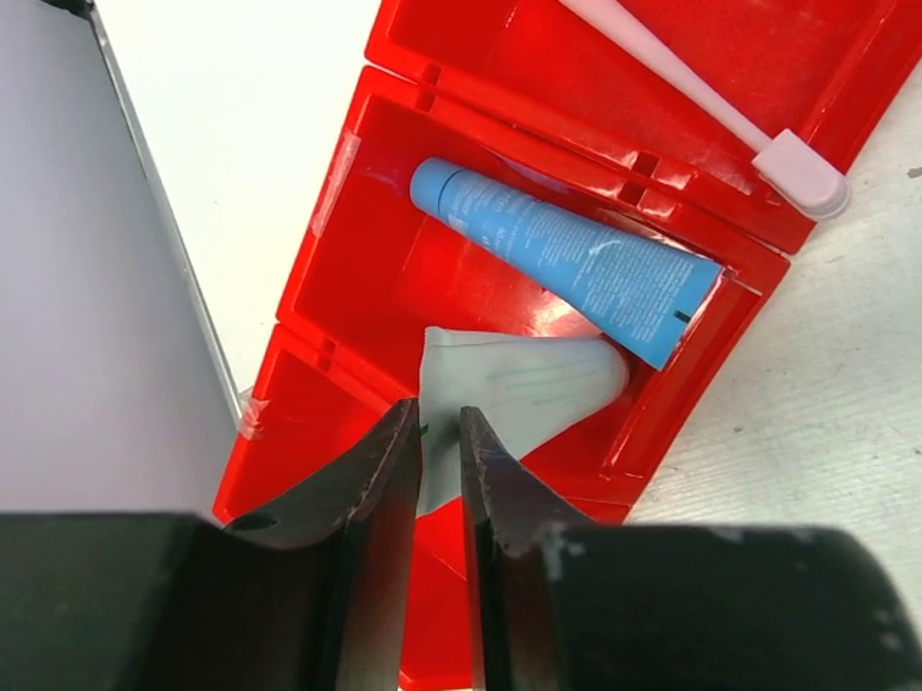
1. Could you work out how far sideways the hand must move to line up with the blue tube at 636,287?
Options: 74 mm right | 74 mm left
74 mm right
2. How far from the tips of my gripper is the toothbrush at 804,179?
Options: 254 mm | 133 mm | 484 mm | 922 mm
133 mm
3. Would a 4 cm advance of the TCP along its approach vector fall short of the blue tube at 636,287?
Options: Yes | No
Yes
